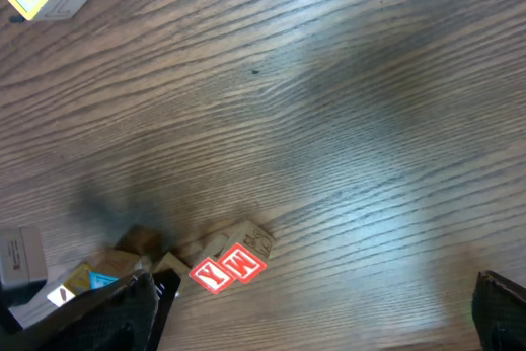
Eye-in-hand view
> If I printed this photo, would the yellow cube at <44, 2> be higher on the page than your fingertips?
Yes.
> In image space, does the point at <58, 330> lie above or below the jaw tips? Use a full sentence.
In the photo, the point at <58, 330> is below the jaw tips.
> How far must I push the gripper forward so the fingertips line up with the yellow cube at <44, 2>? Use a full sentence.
The along-axis distance from the fingertips to the yellow cube at <44, 2> works out to 5.3 inches.
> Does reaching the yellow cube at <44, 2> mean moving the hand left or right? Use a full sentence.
To reach the yellow cube at <44, 2>, the hand has to go left.
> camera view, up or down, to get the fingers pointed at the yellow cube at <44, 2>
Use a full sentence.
Judging by the wrist camera, the tool tip reaches alignment with the yellow cube at <44, 2> by moving up.
